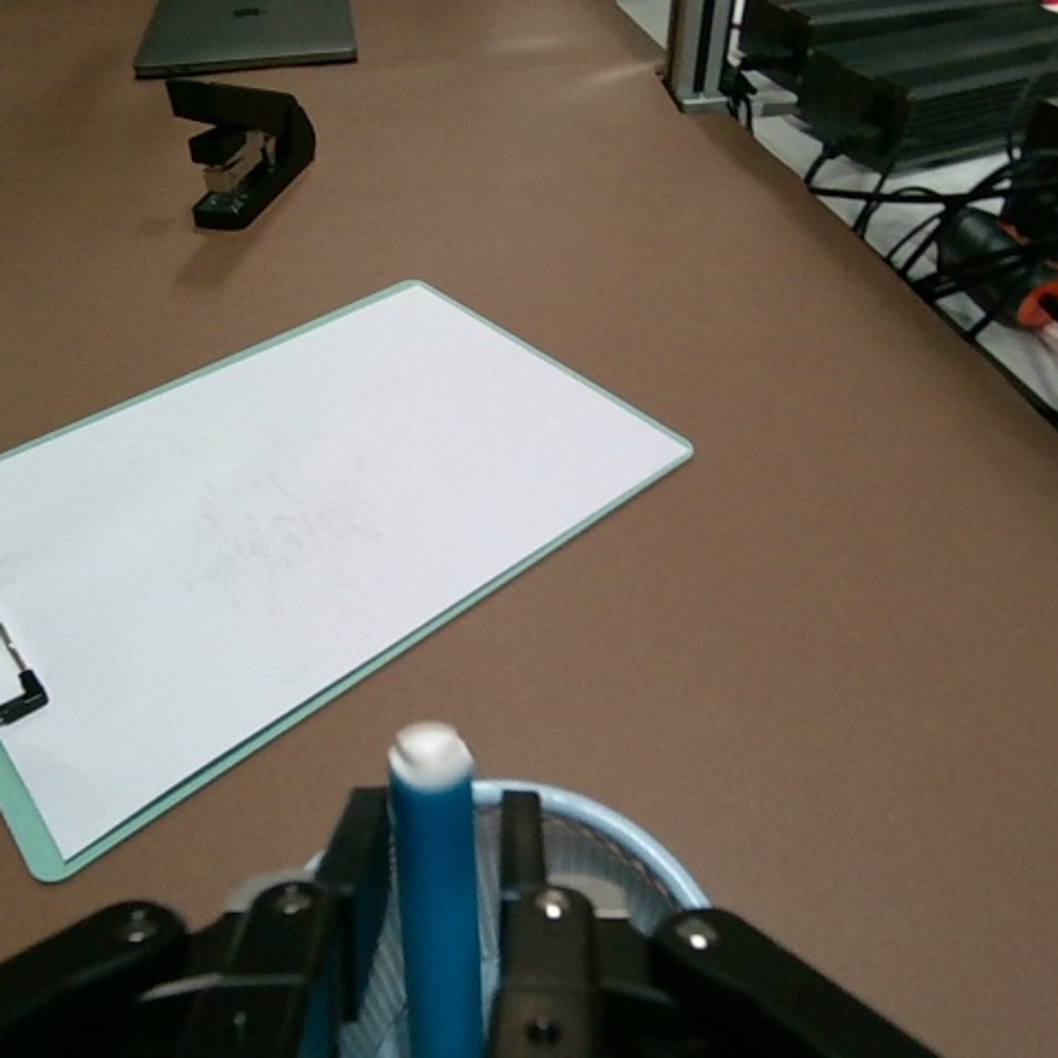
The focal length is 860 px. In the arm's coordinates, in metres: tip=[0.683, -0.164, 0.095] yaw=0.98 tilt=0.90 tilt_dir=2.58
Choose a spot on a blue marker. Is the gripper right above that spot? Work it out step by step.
Blue marker: at (441, 902)
Where the gripper would land: (449, 843)
Gap right in the picture ≈ 0.001 m
Gap up in the picture ≈ -0.020 m
Picture right, in the arm's axes = (cos(yaw), sin(yaw)) = (cos(0.98), sin(0.98)) = (0.557, 0.830)
Picture up, in the arm's axes = (-sin(yaw), cos(yaw)) = (-0.830, 0.557)
Move = gap right × picture right + gap up × picture up = 0.001 × (0.557, 0.830) + (-0.020) × (-0.830, 0.557) = (0.017, -0.010) m
Goal = tip + move = (0.683, -0.164) + (0.017, -0.010) = (0.700, -0.174) m
Length of the move = √(0.017² + (-0.010)²) = 0.01972 m
Lined up (within 0.02 m)? 0.01972 < 0.02, so yes
